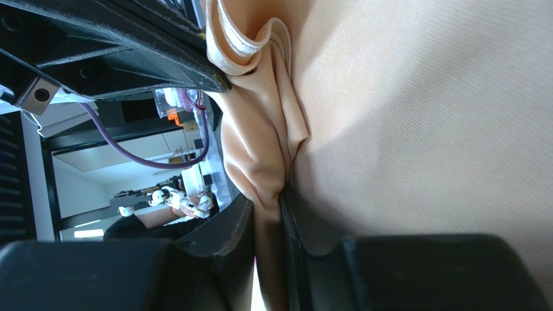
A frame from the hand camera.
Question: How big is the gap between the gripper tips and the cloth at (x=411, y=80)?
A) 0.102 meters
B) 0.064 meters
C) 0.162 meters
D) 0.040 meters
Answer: A) 0.102 meters

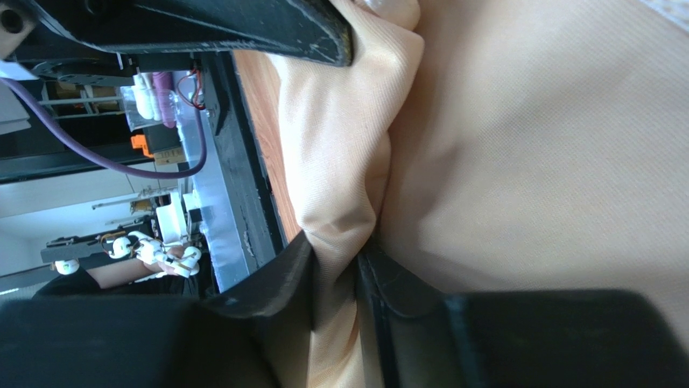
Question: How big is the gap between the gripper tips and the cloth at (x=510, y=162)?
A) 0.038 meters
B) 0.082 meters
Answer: B) 0.082 meters

